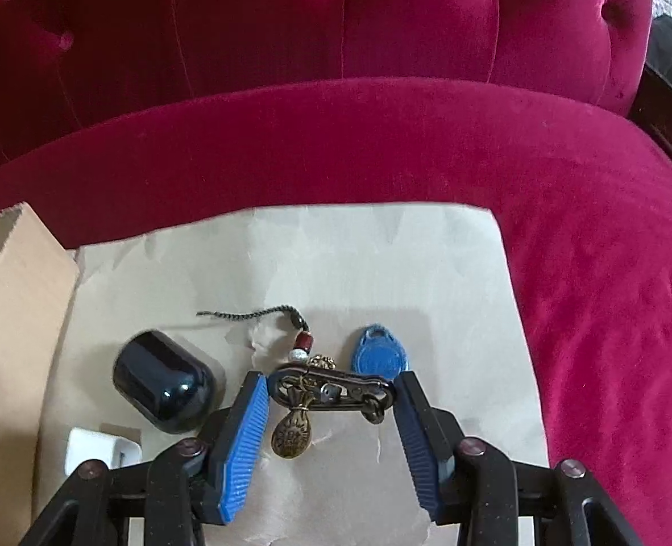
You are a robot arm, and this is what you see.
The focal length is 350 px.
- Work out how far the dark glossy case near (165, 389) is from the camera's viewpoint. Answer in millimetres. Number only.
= 123
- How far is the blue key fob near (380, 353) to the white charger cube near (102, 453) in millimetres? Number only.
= 137
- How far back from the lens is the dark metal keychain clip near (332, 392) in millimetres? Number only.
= 118
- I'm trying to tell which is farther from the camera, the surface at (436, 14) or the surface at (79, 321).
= surface at (436, 14)
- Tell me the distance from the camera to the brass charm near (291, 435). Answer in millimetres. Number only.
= 115
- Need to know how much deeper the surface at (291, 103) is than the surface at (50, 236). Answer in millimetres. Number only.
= 135
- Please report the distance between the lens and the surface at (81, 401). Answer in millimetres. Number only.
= 147
